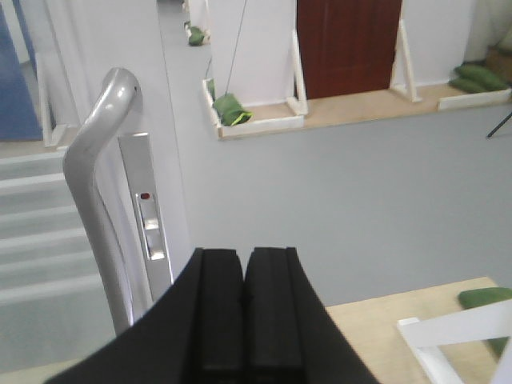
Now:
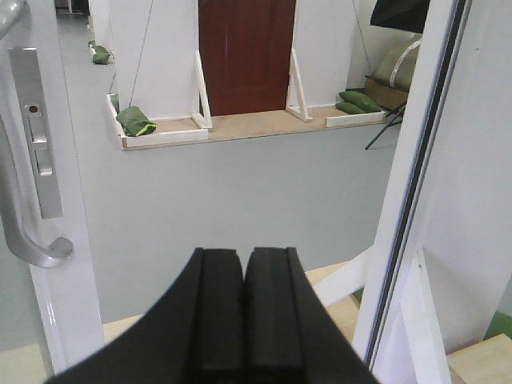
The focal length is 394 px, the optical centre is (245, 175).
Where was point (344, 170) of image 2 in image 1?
[462, 163]
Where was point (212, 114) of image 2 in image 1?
[308, 98]
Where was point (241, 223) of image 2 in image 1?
[341, 225]
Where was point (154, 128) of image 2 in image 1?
[248, 117]
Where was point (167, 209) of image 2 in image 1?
[263, 205]
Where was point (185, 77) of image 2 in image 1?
[280, 60]
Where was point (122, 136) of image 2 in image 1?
[218, 125]
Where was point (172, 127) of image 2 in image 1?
[266, 114]
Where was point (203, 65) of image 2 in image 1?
[300, 45]
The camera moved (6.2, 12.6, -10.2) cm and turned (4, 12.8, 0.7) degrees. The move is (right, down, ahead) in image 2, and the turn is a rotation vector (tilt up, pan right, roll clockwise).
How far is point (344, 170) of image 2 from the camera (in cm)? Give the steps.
Same point in image 1: (462, 163)
Lens distortion: small
Corrected for the turn = (462, 163) rotated by (-4, -12.8, -0.7) degrees = (358, 189)
Shift in y = 189 − 170 = 19 px
Pixels from centre = 189 − 175 = 14 px
Depth = (focal length × move down − pixels from centre × move ahead) ÷ shift = (394 × 12.6 − 14 × (-10.2)) ÷ 19 = (4964.4 − (-142.8)) ÷ 19 = 5107.2 ÷ 19 = 268.8 cm
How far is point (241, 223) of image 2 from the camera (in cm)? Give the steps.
Same point in image 1: (341, 225)
Lens distortion: small
Corrected for the turn = (341, 225) rotated by (-4, -12.8, -0.7) degrees = (252, 251)
Shift in y = 251 − 223 = 28 px
Pixels from centre = 251 − 175 = 76 px
Depth = (focal length × move down − pixels from centre × move ahead) ÷ shift = (394 × 12.6 − 76 × (-10.2)) ÷ 28 = (4964.4 − (-775.2)) ÷ 28 = 5739.6 ÷ 28 = 205.0 cm
